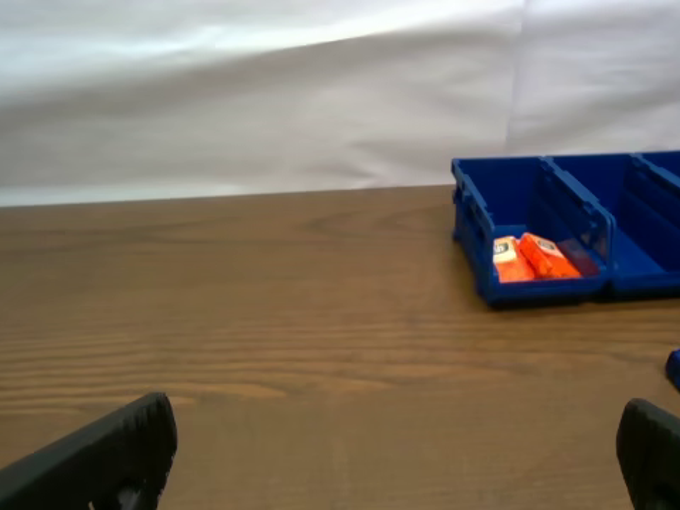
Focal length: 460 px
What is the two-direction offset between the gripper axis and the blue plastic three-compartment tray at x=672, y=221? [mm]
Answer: 241 mm right; 85 mm down
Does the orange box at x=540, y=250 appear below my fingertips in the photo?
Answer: No
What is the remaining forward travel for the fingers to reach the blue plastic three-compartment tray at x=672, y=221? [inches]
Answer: Around 13.2 in
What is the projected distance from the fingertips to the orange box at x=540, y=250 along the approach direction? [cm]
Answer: Around 29.1 cm
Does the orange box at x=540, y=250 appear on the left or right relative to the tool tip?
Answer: Right
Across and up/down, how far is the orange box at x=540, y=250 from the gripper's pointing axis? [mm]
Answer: 113 mm right; 97 mm down
